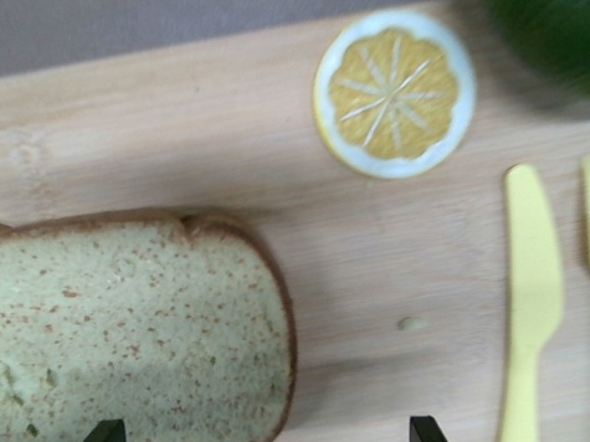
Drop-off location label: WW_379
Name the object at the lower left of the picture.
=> A slice of bread.
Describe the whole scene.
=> A light wooden surface holds several items, including a slice of speckled bread, a lemon slice that looks like a toy, and a pale yellow knife. Part of a dark green object shows in a corner, and the dark tips of a gripper are visible along the bottom edge.
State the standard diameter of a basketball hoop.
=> A standard basketball hoop is 18 inches (about 46 cm) in diameter.
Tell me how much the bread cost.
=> Can't tell from the photo.
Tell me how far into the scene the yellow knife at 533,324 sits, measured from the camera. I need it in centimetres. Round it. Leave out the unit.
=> 20
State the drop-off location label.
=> WW_379
